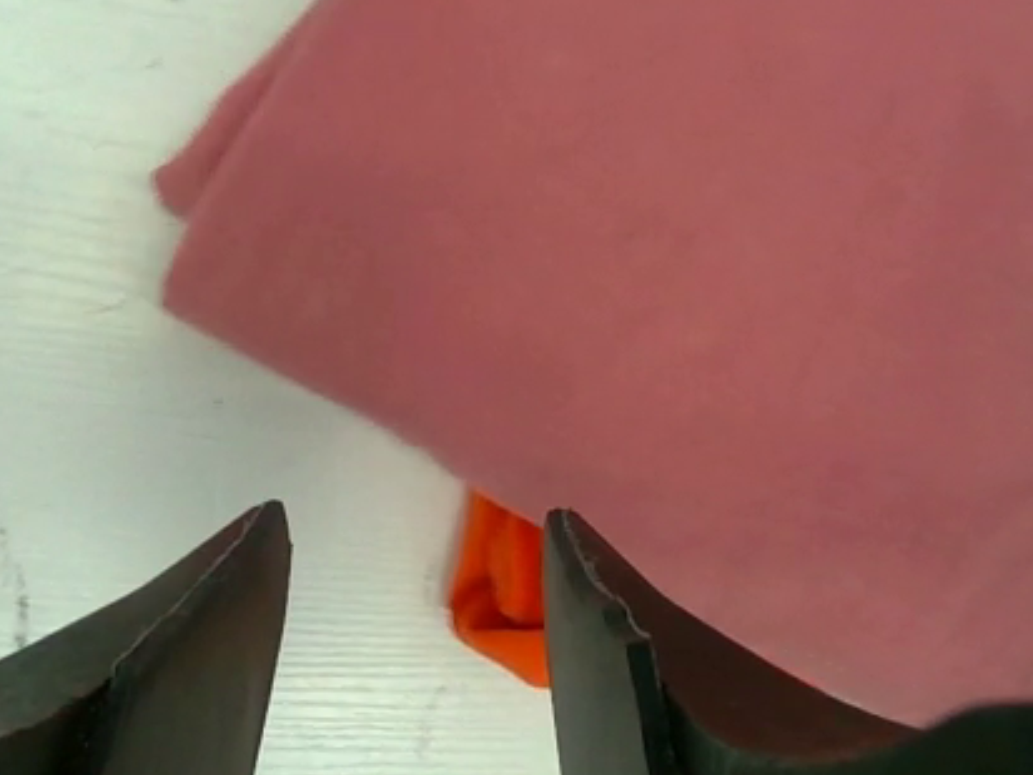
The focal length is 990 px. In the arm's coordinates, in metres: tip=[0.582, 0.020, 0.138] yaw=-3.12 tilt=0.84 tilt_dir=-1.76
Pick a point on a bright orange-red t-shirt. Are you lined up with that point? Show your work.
Bright orange-red t-shirt: pixel (502, 590)
Where the gripper would land if lowered vertically: (331, 450)
Error right in the picture ≈ 0.042 m
Error up in the picture ≈ -0.035 m
Picture right, in the arm's axes = (cos(yaw), sin(yaw)) = (cos(-3.12), sin(-3.12)) = (-1.000, -0.022)
Picture up, in the arm's axes = (-sin(yaw), cos(yaw)) = (0.022, -1.000)
Move = error right · picture right + error up · picture up = 0.042 · (-1.000, -0.022) + (-0.035) · (0.022, -1.000) = (-0.043, 0.034) m
Goal = tip + move = (0.582, 0.020) + (-0.043, 0.034) = (0.539, 0.054) m
Length of the move = √((-0.043)² + 0.034²) = 0.055 m
Lined up (within 0.02 m)? 0.055 ≥ 0.02, so no
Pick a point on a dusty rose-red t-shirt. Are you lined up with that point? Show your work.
Dusty rose-red t-shirt: pixel (755, 231)
Where the gripper would land if lowered vertically: (331, 450)
Error right in the picture ≈ 0.095 m
Error up in the picture ≈ 0.056 m
Picture right, in the arm's axes = (cos(yaw), sin(yaw)) = (cos(-3.12), sin(-3.12)) = (-1.000, -0.022)
Picture up, in the arm's axes = (-sin(yaw), cos(yaw)) = (0.022, -1.000)
Move = error right · picture right + error up · picture up = 0.095 · (-1.000, -0.022) + 0.056 · (0.022, -1.000) = (-0.094, -0.058) m
Goal = tip + move = (0.582, 0.020) + (-0.094, -0.058) = (0.488, -0.038) m
Length of the move = √((-0.094)² + (-0.058)²) = 0.110 m
Lined up (within 0.02 m)? 0.110 ≥ 0.02, so no
